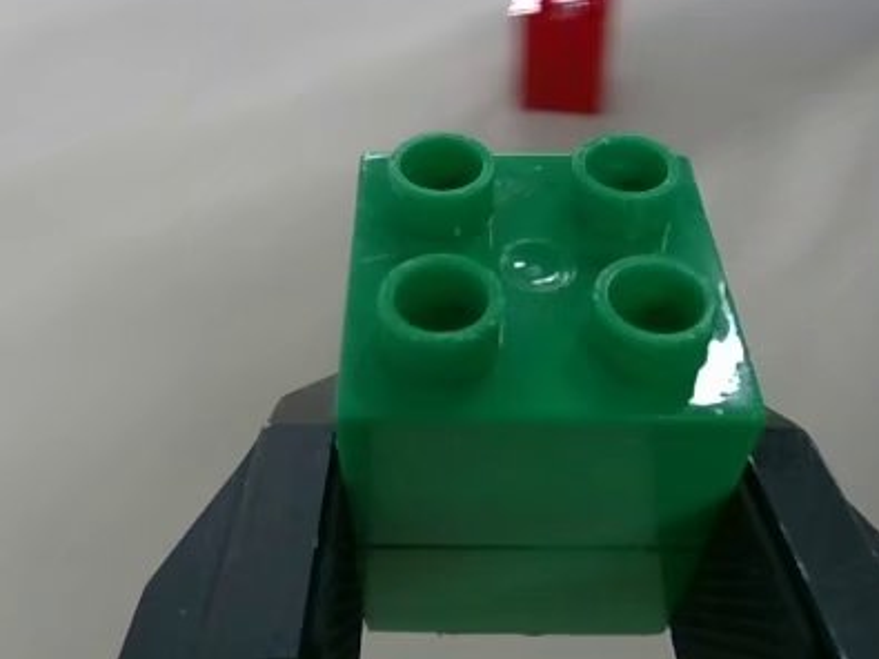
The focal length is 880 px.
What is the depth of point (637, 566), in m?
0.082
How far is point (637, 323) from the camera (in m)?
0.075
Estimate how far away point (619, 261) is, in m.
0.073
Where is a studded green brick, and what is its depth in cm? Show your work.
Position in the image: (539, 339)
Edges: (343, 341), (742, 341)
Apparent size = 742 - 343 = 399 px
Real size ~ 3.3 cm
Distance from the camera = focal length * real size / apparent size = 880 * 3.3 / 399 = 7.3 cm
